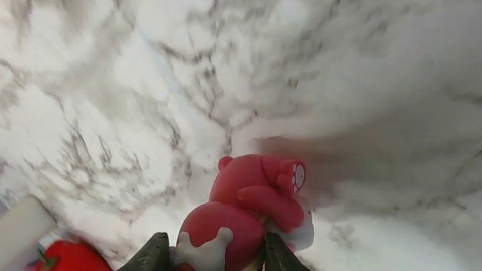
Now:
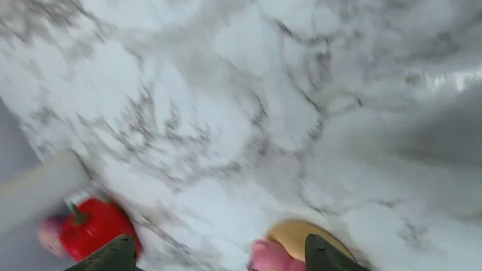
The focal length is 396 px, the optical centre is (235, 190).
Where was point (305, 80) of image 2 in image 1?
[202, 98]
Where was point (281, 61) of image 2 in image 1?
[176, 83]
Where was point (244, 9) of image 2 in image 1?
[129, 37]
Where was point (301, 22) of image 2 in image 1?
[181, 42]
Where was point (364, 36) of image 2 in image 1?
[239, 47]
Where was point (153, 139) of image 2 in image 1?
[94, 175]
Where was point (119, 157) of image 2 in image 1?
[72, 196]
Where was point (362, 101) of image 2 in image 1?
[257, 110]
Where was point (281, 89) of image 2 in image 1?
[184, 110]
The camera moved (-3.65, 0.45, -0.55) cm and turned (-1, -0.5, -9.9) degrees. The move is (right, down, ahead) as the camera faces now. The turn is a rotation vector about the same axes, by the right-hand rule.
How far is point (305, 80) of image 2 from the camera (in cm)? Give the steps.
In image 1: (202, 98)
Lens distortion: small
With the camera's turn undone = (202, 98) rotated by (1, 0.5, 9.9) degrees = (222, 87)
Parallax in x = 222 - 305 = -83 px
Pixels from centre = 222 - 235 = -13 px
Depth = (focal length * move right - pixels from centre * move ahead) / parallax = (396 * (-3.65) - (-13) * (-0.55)) / (-83) = (-1445.4 - 7.15) / (-83) = -1452.55 / (-83) = 17.5 cm
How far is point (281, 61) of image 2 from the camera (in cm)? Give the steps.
In image 1: (176, 83)
Lens distortion: small
With the camera's turn undone = (176, 83) rotated by (1, 0.5, 9.9) degrees = (199, 67)
Parallax in x = 199 - 281 = -82 px
Pixels from centre = 199 - 235 = -36 px
Depth = (focal length * move right - pixels from centre * move ahead) / parallax = (396 * (-3.65) - (-36) * (-0.55)) / (-82) = (-1445.4 - 19.8) / (-82) = -1465.2 / (-82) = 17.9 cm
